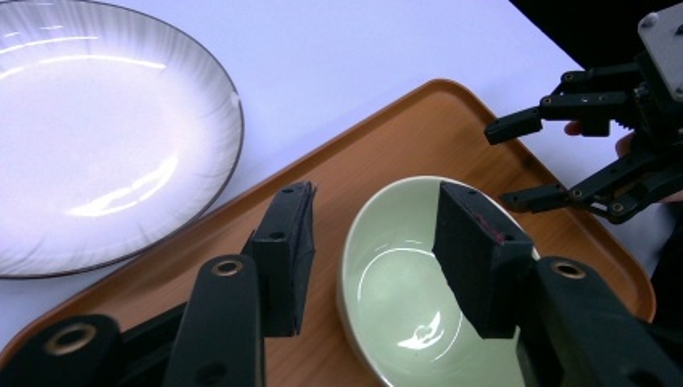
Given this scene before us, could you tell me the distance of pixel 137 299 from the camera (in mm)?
190

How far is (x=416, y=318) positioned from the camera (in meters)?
0.224

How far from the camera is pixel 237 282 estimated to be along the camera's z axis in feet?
0.218

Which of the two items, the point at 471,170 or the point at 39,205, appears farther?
the point at 471,170

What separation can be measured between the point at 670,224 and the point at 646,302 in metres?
0.111

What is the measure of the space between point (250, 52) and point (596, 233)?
33.4 centimetres

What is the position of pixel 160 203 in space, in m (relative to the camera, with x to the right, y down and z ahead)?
(-0.108, 0.006, 0.208)

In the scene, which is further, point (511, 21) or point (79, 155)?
point (511, 21)

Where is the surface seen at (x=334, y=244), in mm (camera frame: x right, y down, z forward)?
(-5, 34, 236)

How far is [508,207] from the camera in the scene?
24.7cm

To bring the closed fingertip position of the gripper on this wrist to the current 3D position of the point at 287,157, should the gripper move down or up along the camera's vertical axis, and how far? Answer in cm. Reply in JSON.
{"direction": "up", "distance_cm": 3.4}

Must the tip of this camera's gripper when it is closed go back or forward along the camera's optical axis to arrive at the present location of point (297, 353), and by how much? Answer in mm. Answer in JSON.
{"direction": "forward", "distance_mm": 88}

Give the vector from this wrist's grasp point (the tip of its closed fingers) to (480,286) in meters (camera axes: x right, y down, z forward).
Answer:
(0.022, 0.014, -0.034)

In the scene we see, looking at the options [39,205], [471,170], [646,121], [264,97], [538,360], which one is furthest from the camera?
[471,170]

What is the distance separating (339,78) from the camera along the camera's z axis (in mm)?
304

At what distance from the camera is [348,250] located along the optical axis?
0.556 ft

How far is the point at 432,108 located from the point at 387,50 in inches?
2.98

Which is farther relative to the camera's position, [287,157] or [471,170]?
[471,170]

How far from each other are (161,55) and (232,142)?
0.090 metres

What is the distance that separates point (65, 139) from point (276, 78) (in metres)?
0.149

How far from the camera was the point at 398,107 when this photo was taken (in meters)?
0.296

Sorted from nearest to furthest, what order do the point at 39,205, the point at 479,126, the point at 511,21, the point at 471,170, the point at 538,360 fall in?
the point at 538,360, the point at 39,205, the point at 471,170, the point at 479,126, the point at 511,21

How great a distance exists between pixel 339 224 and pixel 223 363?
0.194 meters

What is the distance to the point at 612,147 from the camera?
378mm

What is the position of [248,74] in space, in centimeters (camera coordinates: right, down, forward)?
(-7.4, -9.4, 27.7)

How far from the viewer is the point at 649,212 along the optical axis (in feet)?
1.112

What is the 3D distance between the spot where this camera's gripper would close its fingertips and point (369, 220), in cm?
8.0
